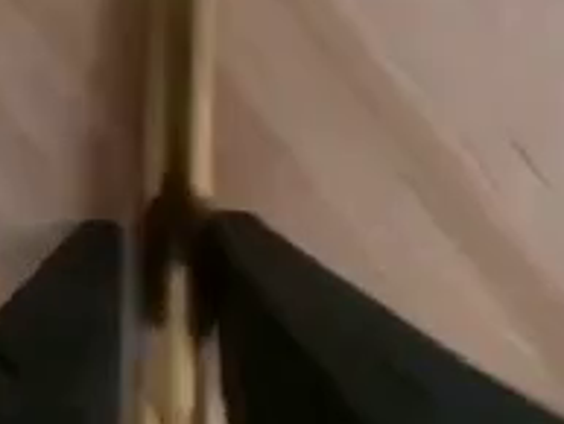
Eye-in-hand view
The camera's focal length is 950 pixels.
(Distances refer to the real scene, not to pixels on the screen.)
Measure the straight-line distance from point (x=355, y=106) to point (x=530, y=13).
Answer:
20 millimeters
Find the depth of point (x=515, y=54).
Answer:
107 millimeters
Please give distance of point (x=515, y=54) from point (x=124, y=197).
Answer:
45 millimeters
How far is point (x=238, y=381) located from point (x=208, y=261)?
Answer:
15 millimeters
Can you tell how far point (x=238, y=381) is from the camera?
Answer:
93 millimeters
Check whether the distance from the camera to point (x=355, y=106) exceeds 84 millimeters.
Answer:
Yes
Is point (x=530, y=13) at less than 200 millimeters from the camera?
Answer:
Yes
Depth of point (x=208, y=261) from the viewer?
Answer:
102 millimeters
